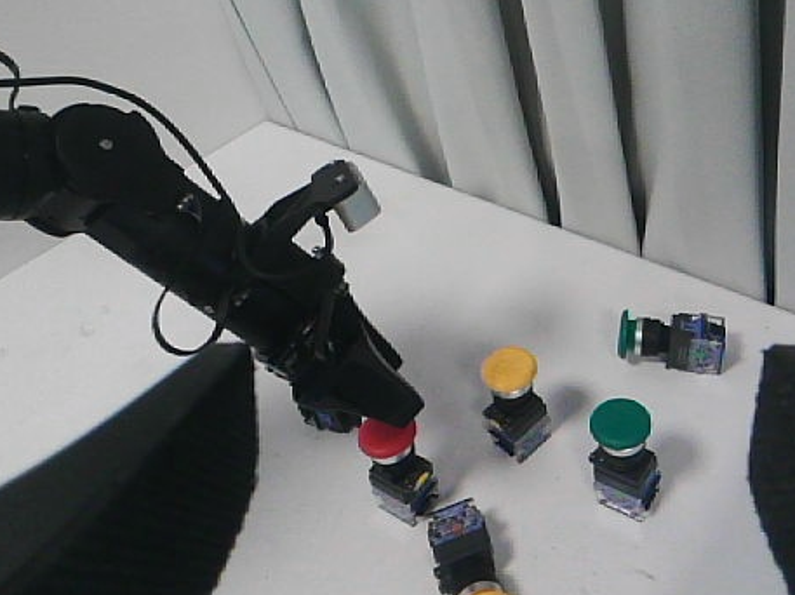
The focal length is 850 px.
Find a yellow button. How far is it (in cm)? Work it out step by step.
Pixel: (512, 366)
Endpoints: (484, 382), (534, 357)
Apparent size = √((534 − 484)² + (382 − 357)²) = 56 px
Real size ≈ 3.7 cm
Depth = focal length × real size / apparent size = 850 × 3.7 / 56 = 56.2 cm
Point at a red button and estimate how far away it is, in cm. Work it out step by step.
Pixel: (383, 441)
Endpoints: (358, 437), (412, 441)
Apparent size = √((412 − 358)² + (441 − 437)²) = 54 px
Real size ≈ 3.4 cm
Depth = focal length × real size / apparent size = 850 × 3.4 / 54 = 53.5 cm
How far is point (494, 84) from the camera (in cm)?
73.8
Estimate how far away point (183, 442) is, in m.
0.090
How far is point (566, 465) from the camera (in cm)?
59.5
